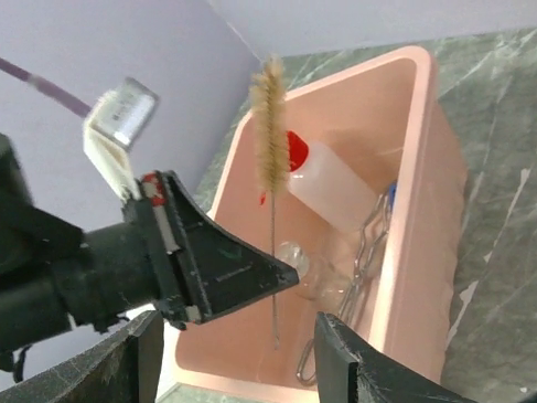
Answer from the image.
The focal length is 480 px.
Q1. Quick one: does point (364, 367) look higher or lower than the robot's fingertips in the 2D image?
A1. In the 2D image, point (364, 367) appears lower than the robot's fingertips.

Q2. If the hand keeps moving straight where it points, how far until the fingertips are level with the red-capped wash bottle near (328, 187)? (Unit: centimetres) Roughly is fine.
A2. The red-capped wash bottle near (328, 187): 27 cm.

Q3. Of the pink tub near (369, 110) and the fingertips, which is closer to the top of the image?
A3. The pink tub near (369, 110) is closer to the top edge than the fingertips.

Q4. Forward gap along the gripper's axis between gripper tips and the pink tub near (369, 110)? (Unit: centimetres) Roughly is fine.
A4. 31 cm from the fingertips.

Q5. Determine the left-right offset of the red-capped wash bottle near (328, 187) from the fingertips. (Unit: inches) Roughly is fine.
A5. Probably 3 in right.

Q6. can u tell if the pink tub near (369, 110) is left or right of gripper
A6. Right!

